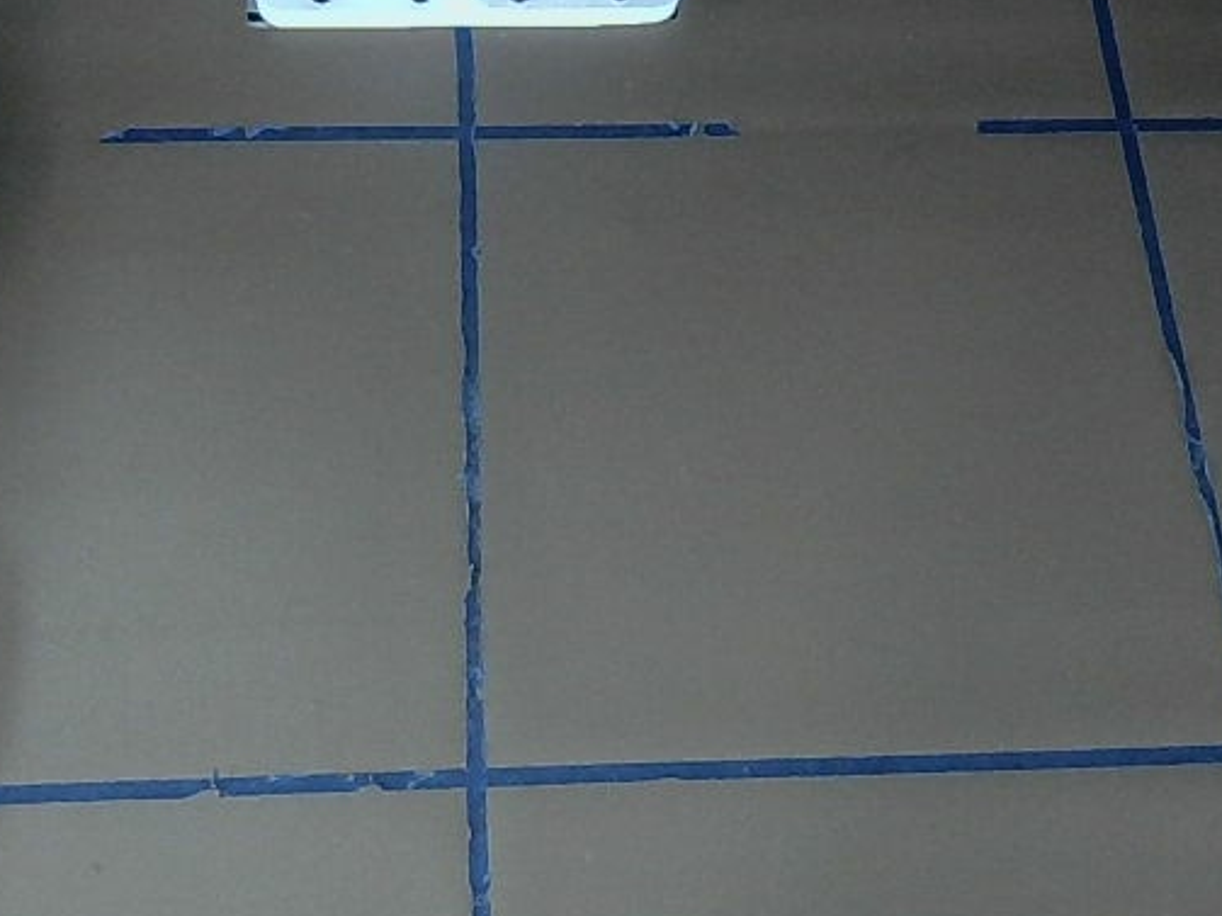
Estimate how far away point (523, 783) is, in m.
0.832
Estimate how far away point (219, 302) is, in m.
0.940
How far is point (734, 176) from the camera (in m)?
0.992
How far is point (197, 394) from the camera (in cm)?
91.7
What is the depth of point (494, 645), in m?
0.862
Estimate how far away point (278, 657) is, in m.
0.851
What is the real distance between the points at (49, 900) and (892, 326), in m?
0.546
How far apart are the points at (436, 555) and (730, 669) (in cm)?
16.5
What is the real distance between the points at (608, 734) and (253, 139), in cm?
41.9
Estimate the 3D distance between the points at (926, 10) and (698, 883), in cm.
58.1
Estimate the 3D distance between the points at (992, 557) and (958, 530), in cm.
2.3
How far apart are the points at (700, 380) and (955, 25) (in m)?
0.312
